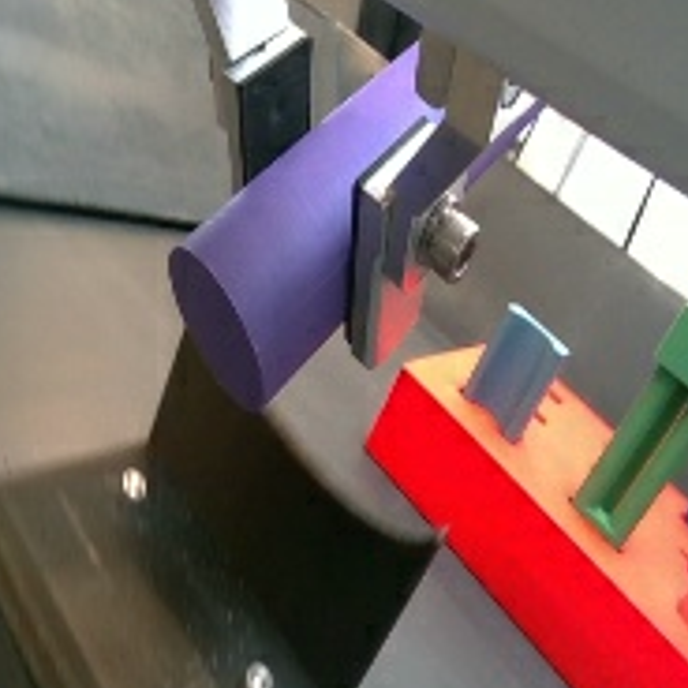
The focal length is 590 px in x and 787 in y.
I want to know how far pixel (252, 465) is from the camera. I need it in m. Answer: 0.220 m
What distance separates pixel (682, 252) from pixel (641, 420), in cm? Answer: 125.5 cm
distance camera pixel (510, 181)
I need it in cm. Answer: 61.7 cm
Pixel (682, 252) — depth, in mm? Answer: 1398 mm
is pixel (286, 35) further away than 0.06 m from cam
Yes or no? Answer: Yes
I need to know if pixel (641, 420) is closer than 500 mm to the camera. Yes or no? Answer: Yes
